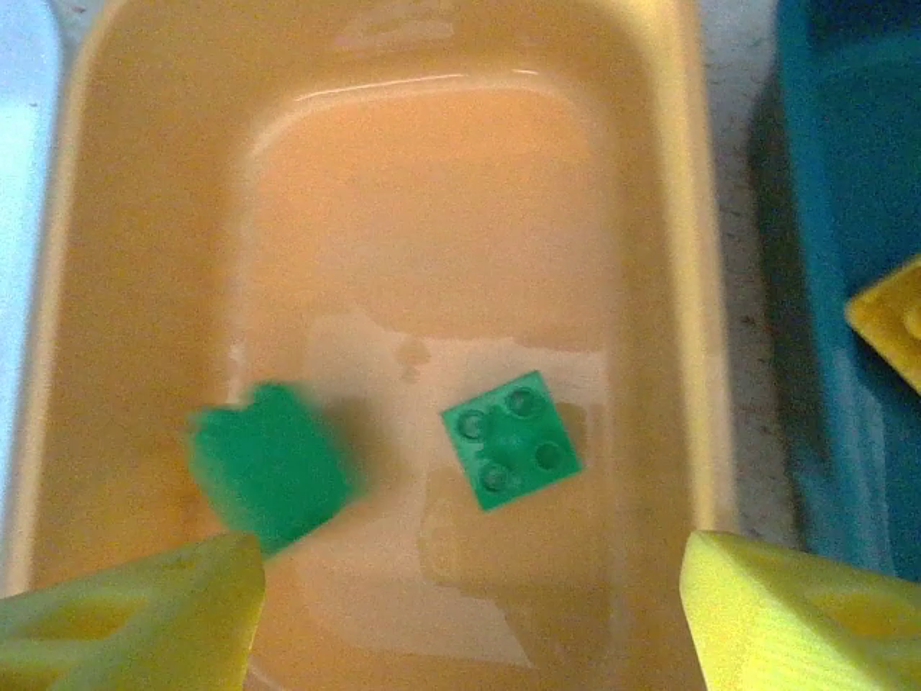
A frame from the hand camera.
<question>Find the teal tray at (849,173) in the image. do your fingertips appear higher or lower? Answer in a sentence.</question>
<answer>The fingertips are lower in the image.</answer>
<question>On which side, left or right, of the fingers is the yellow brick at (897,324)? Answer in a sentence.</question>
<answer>Relative to the gripper, the yellow brick at (897,324) is on the right.</answer>
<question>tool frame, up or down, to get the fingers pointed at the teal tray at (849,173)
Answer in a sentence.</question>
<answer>For pointing at the teal tray at (849,173), the required vertical shift in the gripper's own frame is up.</answer>
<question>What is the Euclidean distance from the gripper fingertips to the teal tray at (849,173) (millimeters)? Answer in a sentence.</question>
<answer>Measured from the fingertips, the teal tray at (849,173) is 169 millimeters away.</answer>
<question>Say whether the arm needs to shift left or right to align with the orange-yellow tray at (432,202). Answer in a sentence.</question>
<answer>The orange-yellow tray at (432,202) lies to the gripper's left.</answer>
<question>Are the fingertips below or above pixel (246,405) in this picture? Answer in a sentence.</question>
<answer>In the picture, the fingertips are below pixel (246,405).</answer>
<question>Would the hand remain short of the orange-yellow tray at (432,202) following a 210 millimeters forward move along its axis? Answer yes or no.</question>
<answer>no</answer>
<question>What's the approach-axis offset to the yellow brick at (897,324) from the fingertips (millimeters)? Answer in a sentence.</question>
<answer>The yellow brick at (897,324) lies ahead of the gripper tips, along the gripper axis, by 66 millimeters.</answer>
